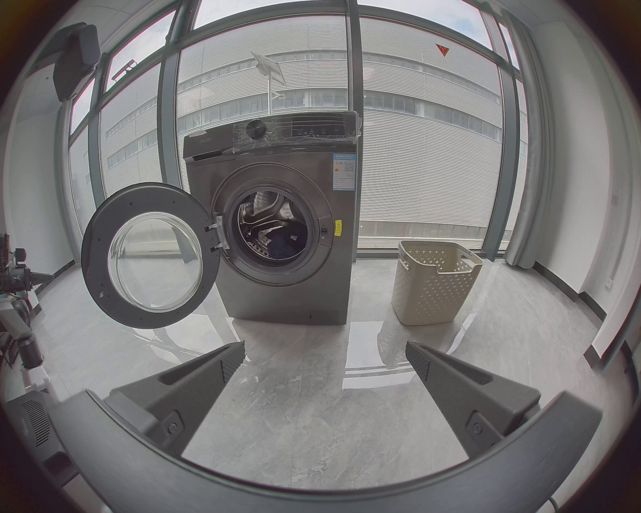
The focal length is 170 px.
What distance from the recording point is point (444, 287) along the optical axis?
63.3 centimetres

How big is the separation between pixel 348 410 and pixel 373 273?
0.890 meters

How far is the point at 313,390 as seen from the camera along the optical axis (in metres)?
0.513

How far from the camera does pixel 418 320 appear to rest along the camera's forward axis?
28.62 inches

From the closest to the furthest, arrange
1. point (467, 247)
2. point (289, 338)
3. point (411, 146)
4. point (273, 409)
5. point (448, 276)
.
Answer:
point (273, 409), point (448, 276), point (289, 338), point (411, 146), point (467, 247)

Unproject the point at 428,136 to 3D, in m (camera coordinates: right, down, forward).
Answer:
(0.773, -0.871, 0.975)

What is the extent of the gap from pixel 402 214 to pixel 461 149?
74.5 centimetres

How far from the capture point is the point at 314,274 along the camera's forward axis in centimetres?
64.5

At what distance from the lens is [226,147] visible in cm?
43.8

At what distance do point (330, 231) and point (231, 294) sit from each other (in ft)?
1.719

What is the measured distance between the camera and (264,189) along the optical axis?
20.03 inches

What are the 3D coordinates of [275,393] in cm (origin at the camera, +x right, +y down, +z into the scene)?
(-15.9, 47.7, 49.5)

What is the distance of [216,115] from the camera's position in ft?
3.126

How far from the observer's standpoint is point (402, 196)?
3.937ft

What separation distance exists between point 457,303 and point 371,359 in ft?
1.612

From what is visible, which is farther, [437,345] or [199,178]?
[437,345]

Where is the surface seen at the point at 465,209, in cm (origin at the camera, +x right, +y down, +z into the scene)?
(126.4, -40.8, 122.2)

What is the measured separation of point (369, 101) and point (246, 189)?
1.049 meters

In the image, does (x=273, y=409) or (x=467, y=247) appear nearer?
(x=273, y=409)

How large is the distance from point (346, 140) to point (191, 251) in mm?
583

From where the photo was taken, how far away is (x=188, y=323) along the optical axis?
744mm

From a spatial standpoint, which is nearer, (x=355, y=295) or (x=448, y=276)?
(x=448, y=276)

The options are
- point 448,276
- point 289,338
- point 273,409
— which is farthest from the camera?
point 289,338
